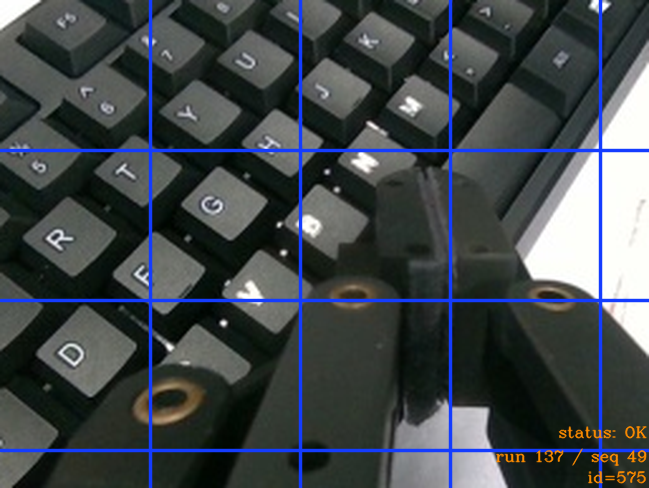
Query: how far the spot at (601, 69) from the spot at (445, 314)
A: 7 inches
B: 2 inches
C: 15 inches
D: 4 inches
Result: D
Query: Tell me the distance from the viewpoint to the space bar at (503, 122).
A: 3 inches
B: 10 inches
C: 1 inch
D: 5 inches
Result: D
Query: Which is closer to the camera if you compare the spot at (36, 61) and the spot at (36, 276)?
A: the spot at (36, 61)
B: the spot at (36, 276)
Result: B
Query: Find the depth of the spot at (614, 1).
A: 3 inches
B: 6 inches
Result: B
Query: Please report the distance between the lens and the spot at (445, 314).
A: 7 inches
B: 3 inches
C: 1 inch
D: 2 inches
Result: B
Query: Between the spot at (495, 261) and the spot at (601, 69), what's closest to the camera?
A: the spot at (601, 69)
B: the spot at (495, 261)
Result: B
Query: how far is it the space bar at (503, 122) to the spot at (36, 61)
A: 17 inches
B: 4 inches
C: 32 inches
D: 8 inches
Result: B
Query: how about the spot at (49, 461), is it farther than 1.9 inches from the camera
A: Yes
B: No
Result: A
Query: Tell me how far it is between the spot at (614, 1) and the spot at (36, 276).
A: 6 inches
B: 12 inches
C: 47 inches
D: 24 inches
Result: A
